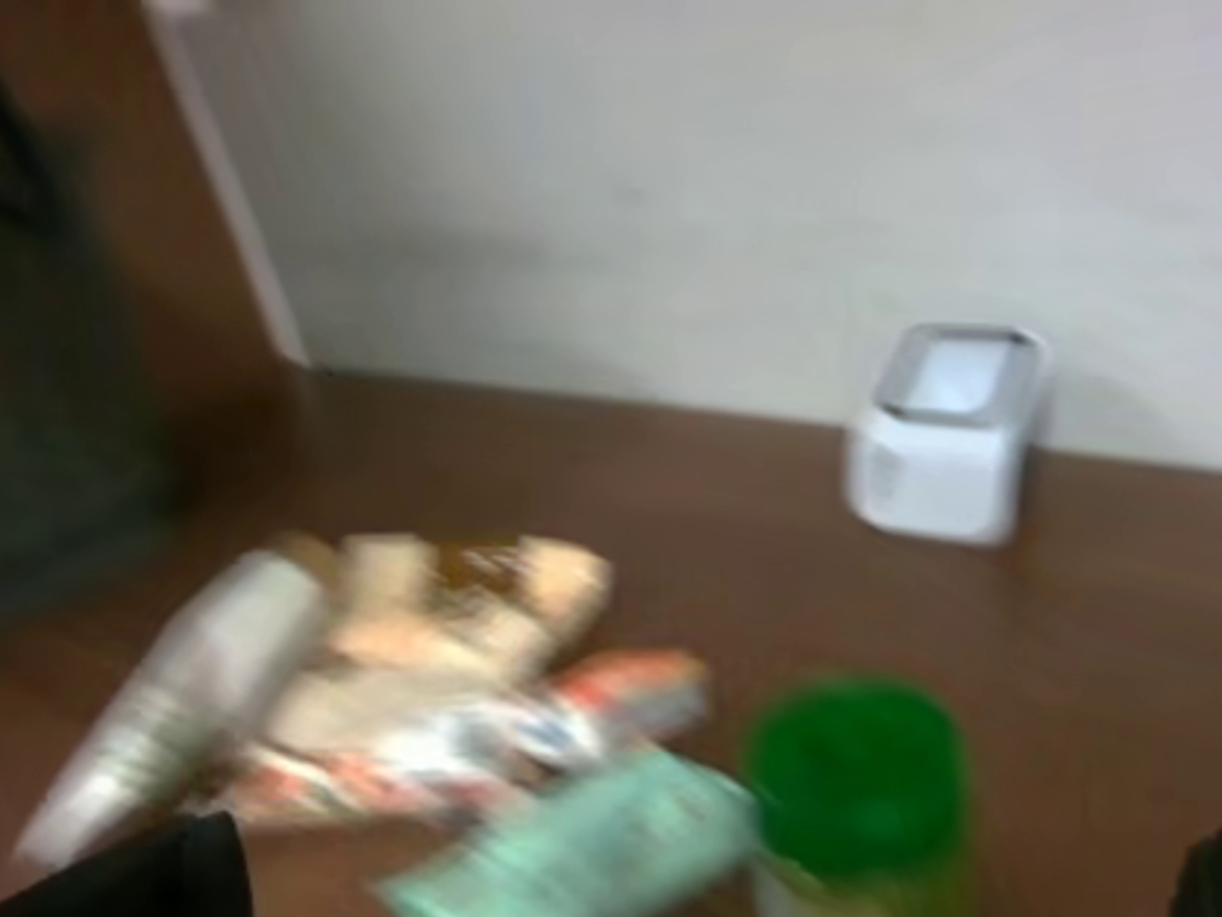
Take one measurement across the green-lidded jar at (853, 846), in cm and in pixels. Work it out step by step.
True span ≈ 5.8 cm
Edge pixels: (765, 850), (964, 842)
Span in the image = √((964 − 765)² + (850 − 842)²) = 199 px
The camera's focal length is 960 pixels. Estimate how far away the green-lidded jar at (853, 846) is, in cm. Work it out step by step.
Distance = focal length × true span ÷ span in the image = 960 × 5.8 ÷ 199 = 28.0 cm
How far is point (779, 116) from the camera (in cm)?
63.5
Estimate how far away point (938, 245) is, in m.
0.62
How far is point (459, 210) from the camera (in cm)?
84.5
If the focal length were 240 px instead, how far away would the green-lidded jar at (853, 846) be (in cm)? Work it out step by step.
Distance = focal length × true span ÷ span in the image = 240 × 5.8 ÷ 199 = 7.0 cm
